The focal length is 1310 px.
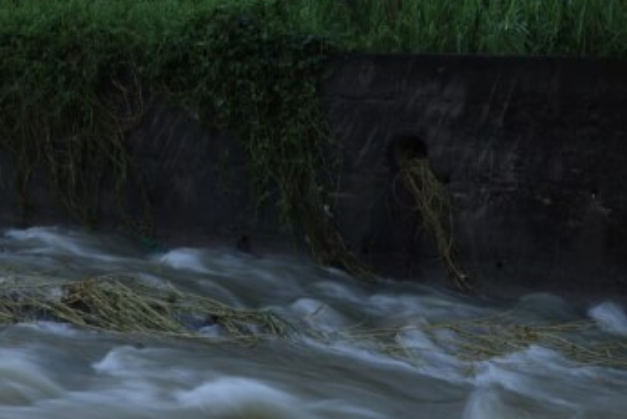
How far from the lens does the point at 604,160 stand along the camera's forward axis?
6095 mm

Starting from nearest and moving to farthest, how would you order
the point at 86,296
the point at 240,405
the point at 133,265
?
1. the point at 240,405
2. the point at 86,296
3. the point at 133,265

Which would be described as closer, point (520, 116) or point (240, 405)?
point (240, 405)

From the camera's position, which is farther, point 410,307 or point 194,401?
point 410,307

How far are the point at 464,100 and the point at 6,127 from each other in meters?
3.19

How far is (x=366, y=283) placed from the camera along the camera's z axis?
6.66 m

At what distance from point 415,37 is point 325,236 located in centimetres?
123

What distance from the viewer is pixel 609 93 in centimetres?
612

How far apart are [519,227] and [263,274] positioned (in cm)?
134

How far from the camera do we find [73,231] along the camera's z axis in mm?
7880

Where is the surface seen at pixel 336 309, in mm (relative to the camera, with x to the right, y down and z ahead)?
(106, 466, 6123)

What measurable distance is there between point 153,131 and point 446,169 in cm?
193

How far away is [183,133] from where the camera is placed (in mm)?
7473

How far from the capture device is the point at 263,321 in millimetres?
5758

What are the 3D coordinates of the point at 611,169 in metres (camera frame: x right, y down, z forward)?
(1.38, -0.18, 6.07)

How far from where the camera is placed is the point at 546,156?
246 inches

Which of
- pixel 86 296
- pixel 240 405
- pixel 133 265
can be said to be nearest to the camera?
pixel 240 405

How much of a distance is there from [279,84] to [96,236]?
1553 mm

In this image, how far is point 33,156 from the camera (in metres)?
8.18

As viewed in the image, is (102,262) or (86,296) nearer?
(86,296)

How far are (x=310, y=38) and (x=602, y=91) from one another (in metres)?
1.66

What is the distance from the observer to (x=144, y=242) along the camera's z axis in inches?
297

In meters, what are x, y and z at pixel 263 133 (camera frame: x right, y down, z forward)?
(-0.27, -0.41, 7.05)
